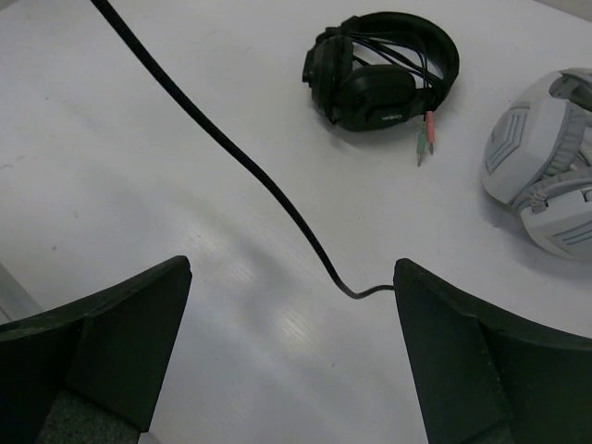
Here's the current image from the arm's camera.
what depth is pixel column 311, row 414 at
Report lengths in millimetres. 295 mm
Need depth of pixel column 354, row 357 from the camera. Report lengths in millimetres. 312 mm
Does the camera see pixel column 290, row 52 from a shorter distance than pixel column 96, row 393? No
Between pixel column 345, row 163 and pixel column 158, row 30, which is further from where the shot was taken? Pixel column 158, row 30
